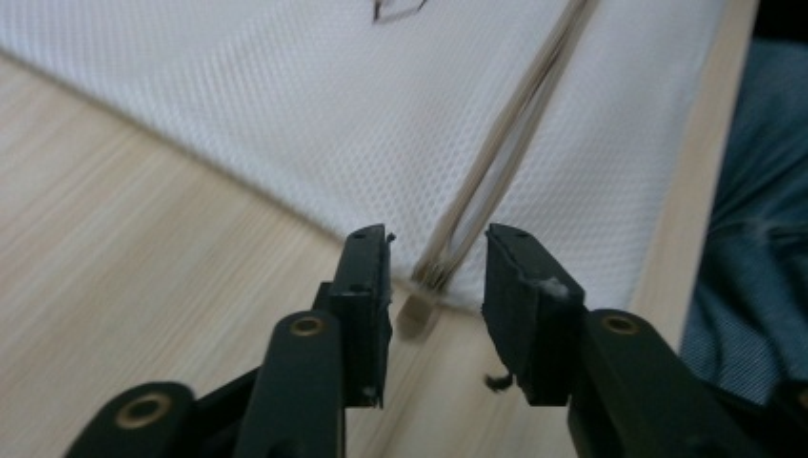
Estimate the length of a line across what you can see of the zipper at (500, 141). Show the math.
Actual span ≈ 1.7 cm
Opposite edges: (489, 135), (522, 154)
Apparent span = sqrt((522 - 489)^2 + (154 - 135)^2) = 38 px
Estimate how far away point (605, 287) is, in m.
0.15
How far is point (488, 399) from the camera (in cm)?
13.6
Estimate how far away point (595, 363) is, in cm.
6.4
